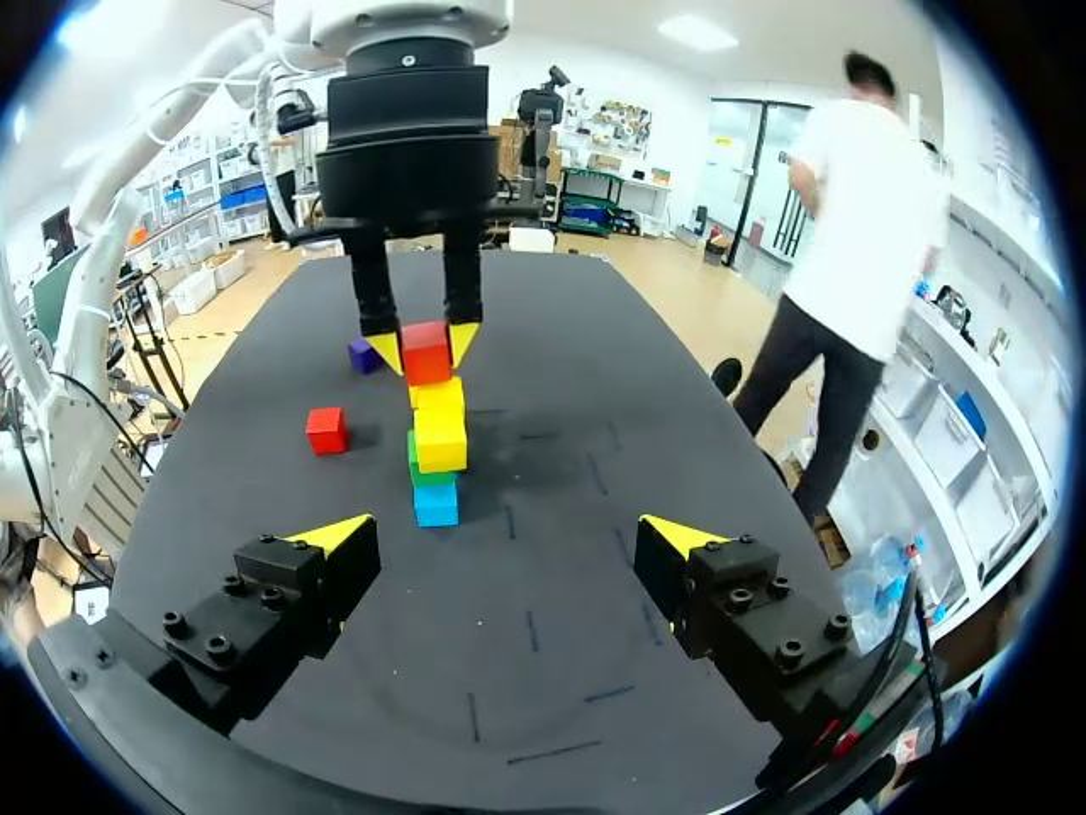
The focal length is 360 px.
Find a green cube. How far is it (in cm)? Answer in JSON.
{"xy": [419, 479], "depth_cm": 23.8}
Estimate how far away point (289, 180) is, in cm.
248.4
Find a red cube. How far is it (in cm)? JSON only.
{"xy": [326, 428], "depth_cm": 27.5}
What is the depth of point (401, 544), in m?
0.238
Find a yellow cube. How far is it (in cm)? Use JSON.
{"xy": [438, 428], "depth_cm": 21.3}
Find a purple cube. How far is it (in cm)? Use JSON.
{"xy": [367, 360], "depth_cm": 37.5}
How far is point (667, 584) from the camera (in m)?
0.078
